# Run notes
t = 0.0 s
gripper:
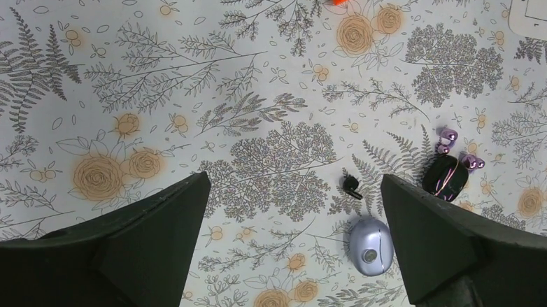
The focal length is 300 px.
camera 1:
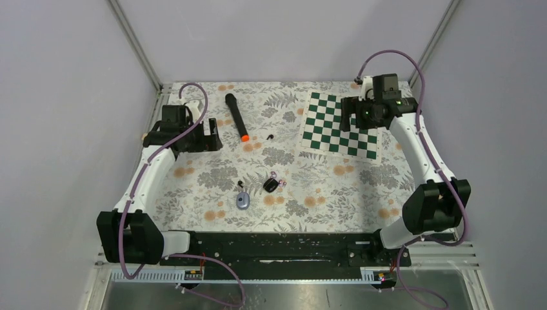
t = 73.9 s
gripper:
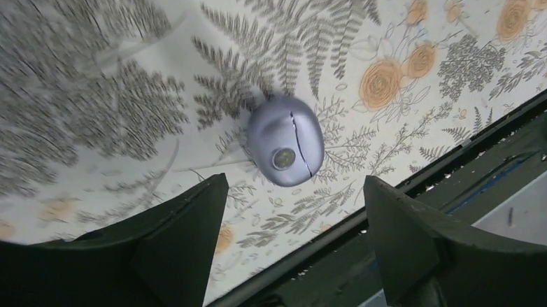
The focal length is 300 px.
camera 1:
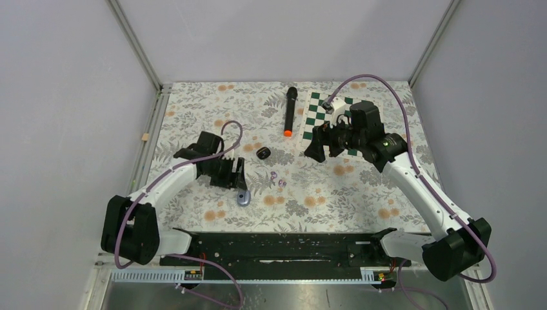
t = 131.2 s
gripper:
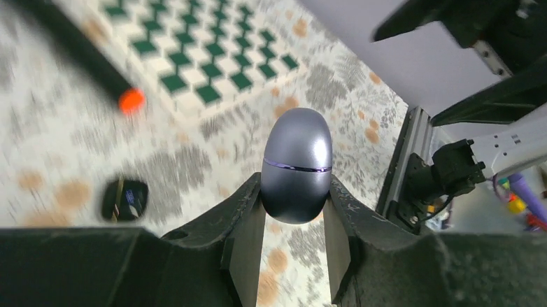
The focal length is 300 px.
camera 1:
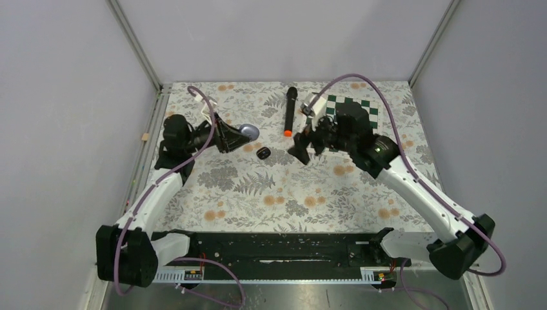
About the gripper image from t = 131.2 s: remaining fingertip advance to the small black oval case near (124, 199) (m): 0.08
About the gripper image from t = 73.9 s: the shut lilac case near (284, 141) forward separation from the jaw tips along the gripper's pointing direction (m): 0.04
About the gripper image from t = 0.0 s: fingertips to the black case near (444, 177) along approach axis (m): 0.10
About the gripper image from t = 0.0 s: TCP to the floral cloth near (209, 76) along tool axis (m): 0.15
